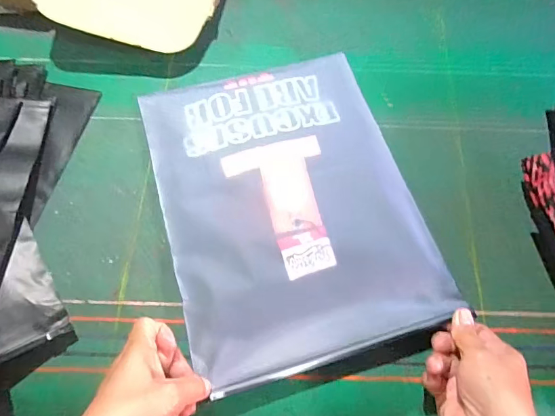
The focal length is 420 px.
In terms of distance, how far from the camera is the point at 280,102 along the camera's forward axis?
19.07 inches

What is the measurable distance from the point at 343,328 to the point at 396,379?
0.062 metres

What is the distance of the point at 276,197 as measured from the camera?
426 millimetres

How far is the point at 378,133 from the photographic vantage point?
470 millimetres

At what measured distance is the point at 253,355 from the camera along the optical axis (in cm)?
36.8

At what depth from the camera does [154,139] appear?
0.472 meters

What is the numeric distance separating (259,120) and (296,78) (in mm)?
76

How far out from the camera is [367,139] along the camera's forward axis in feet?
1.519

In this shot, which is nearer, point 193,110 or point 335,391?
point 335,391

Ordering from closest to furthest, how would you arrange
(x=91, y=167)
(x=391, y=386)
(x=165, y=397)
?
1. (x=165, y=397)
2. (x=391, y=386)
3. (x=91, y=167)

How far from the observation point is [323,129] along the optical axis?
1.528ft

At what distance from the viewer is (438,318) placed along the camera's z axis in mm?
367

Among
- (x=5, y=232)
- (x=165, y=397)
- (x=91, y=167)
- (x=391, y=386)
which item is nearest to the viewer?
(x=165, y=397)

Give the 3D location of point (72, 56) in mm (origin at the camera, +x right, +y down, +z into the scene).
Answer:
(-252, -186, 528)

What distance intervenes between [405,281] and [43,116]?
17.33 inches

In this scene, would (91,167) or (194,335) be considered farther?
(91,167)

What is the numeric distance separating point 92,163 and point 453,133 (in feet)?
1.347

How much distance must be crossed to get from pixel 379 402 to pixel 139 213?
0.302 m

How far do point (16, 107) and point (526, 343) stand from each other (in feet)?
1.966

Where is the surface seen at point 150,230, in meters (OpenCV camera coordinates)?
(-0.131, 0.024, 0.435)

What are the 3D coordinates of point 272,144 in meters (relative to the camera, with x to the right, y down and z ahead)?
(-0.005, -0.068, 0.455)

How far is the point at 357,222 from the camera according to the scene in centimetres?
41.9

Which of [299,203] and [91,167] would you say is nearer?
[299,203]
